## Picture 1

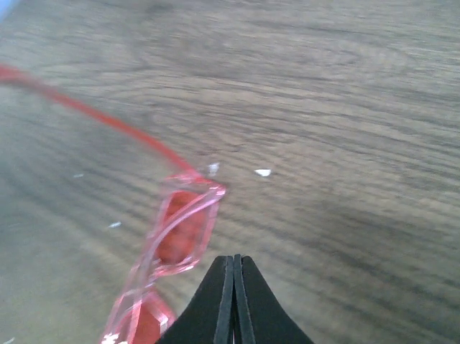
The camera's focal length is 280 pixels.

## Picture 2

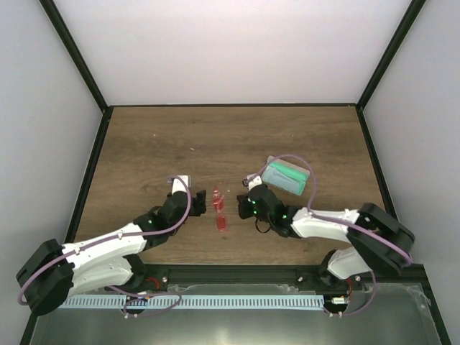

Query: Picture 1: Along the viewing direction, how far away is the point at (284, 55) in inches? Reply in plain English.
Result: About 8.8 in.
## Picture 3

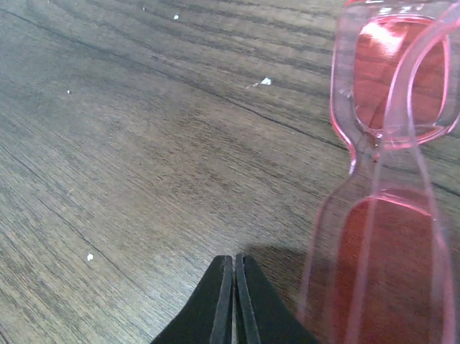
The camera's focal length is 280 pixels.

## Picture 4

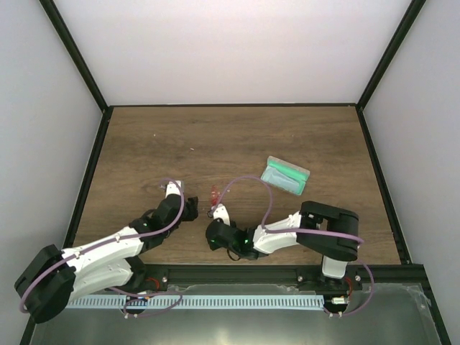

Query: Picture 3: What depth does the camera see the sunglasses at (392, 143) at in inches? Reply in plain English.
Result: Estimated at 4.0 in.
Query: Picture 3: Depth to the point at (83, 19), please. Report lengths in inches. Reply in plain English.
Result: Estimated at 6.8 in.
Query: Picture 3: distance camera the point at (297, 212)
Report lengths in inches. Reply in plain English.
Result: That's 4.1 in.
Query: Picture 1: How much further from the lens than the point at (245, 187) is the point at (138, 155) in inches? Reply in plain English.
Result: The point at (138, 155) sits 1.7 in further back.
